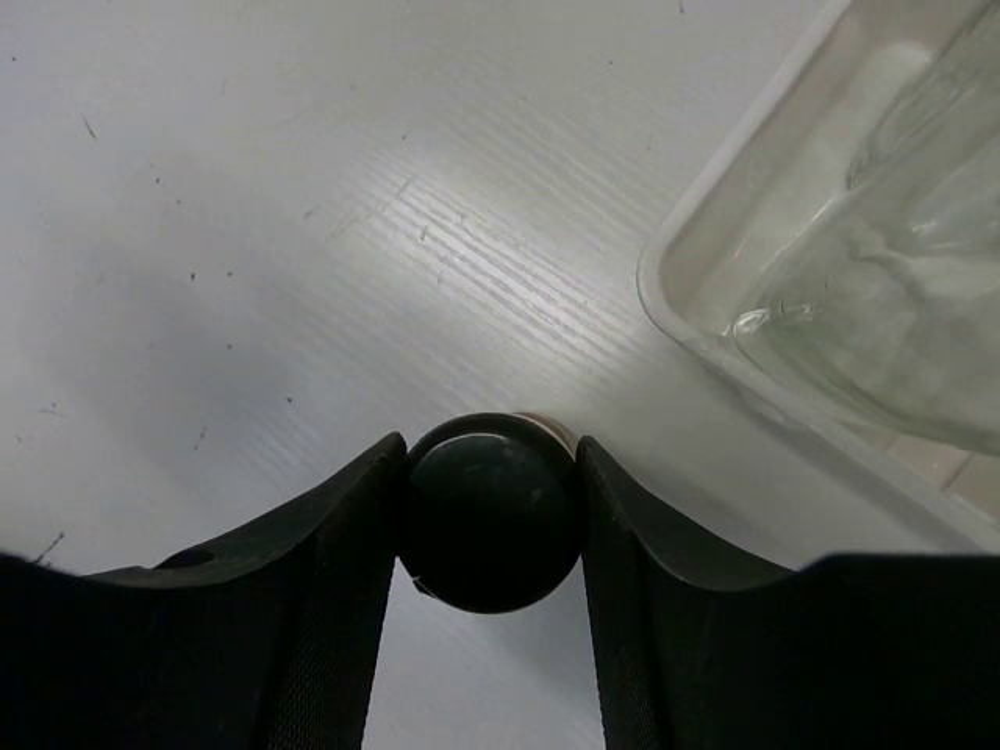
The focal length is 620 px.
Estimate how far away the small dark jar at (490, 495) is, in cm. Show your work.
Physical size ≈ 4.1 cm
Edges: (490, 414), (490, 611)
Size in the image = 611 - 414 = 197 px
Distance = focal length · physical size / size in the image = 620 · 4.1 / 197 = 12.9 cm
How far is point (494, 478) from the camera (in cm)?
12.8
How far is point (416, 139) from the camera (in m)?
0.240
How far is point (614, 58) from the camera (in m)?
0.226
